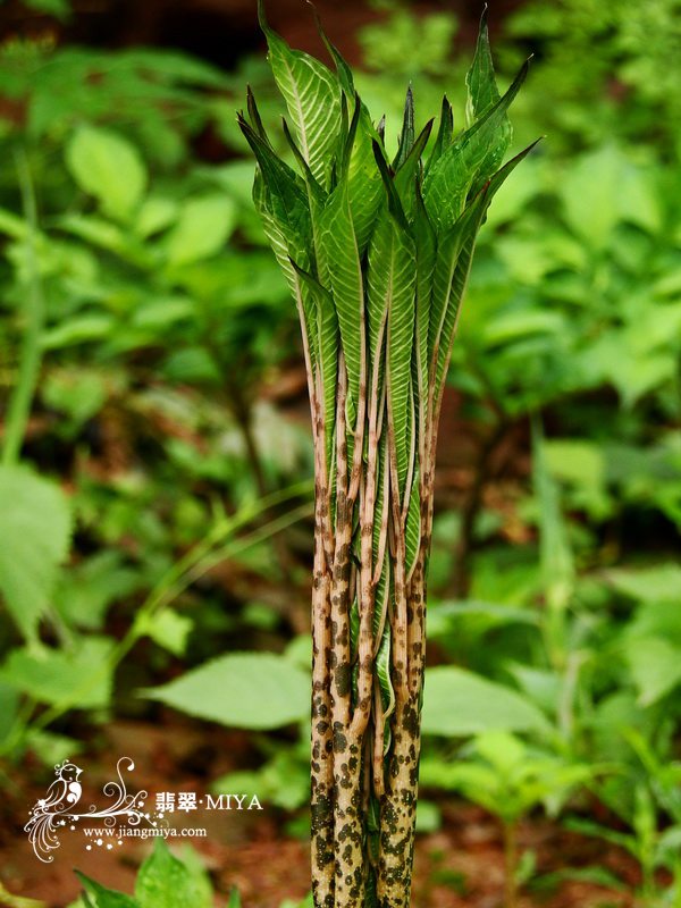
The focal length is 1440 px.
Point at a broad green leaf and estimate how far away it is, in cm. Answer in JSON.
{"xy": [345, 284], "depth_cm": 46.8}
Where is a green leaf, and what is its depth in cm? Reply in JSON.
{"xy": [398, 325], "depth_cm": 47.0}
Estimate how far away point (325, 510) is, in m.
0.472
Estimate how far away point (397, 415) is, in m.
0.475
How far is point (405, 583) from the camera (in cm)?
47.4
